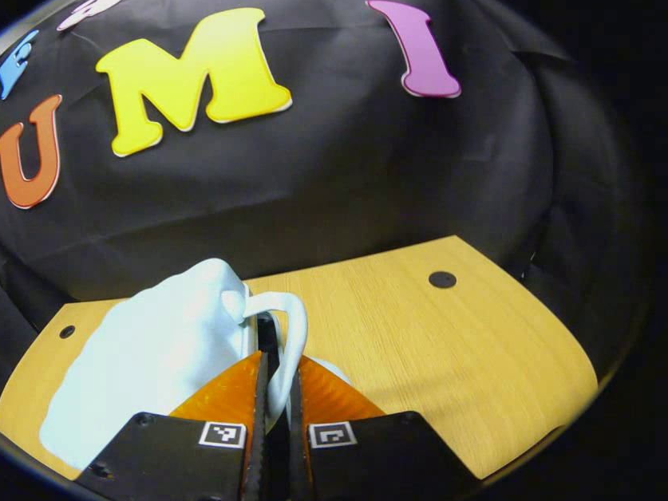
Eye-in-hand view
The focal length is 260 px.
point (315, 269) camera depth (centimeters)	48.7
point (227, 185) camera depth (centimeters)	37.6
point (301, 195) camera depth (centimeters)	41.7
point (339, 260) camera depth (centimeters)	50.5
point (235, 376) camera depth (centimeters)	10.3
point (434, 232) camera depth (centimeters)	52.7
